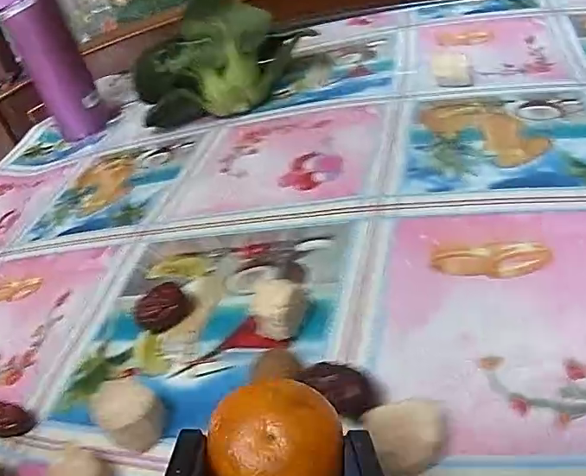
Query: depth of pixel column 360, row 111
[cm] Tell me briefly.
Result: Pixel column 360, row 111 sits 38.0 cm from the camera.
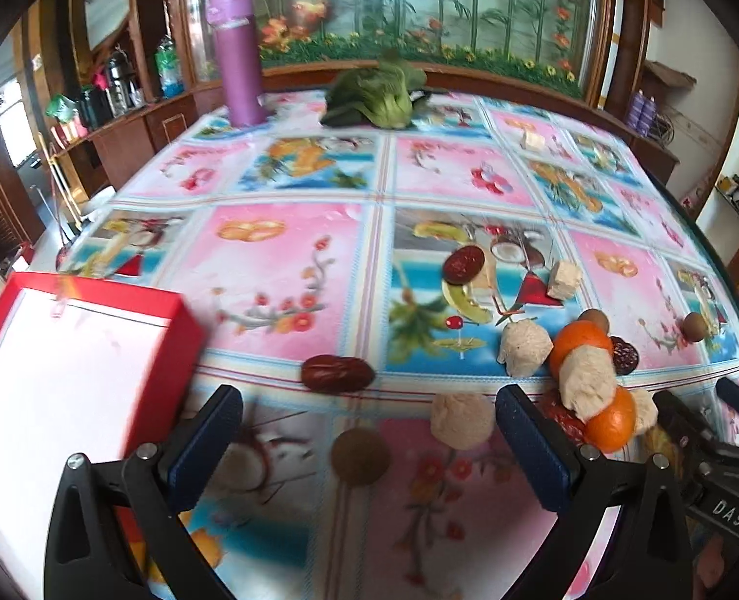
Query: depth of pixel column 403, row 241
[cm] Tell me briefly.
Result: Pixel column 403, row 241 sits 19.1 cm from the camera.
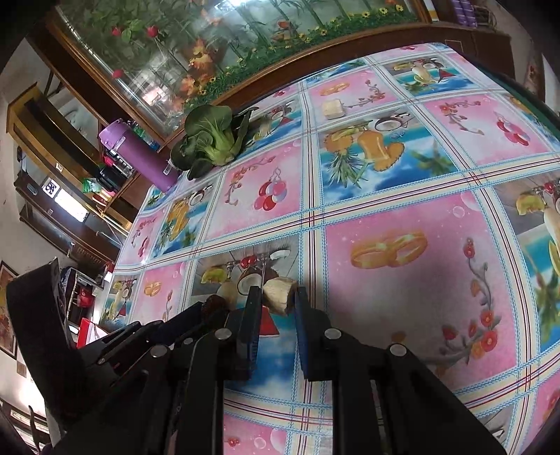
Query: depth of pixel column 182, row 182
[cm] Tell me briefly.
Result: Pixel column 182, row 182 sits 41.7 cm from the camera.
